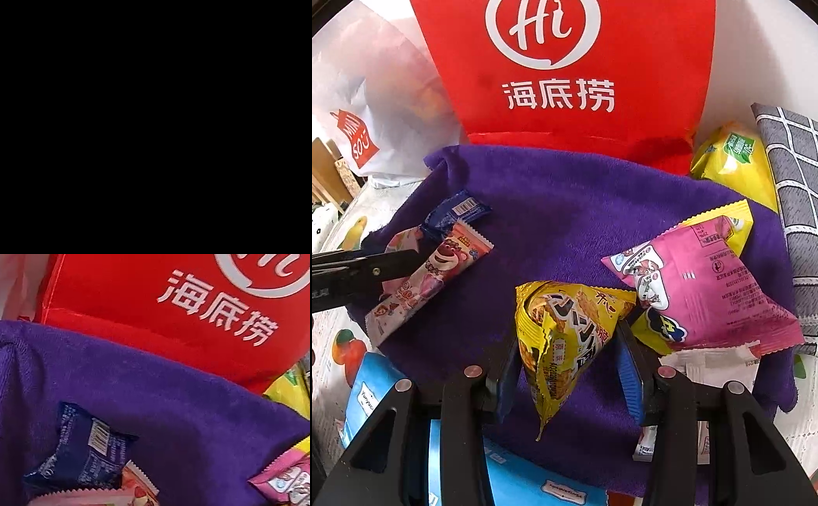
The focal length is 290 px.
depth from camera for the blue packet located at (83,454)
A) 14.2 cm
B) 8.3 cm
A
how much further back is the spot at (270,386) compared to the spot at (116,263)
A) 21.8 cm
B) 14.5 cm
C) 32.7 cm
B
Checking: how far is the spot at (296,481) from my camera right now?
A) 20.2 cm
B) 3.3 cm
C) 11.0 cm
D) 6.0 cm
A
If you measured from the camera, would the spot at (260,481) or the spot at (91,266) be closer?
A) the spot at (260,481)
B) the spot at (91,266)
B
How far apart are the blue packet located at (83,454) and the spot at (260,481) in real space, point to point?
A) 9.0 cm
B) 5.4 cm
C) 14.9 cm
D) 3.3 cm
C
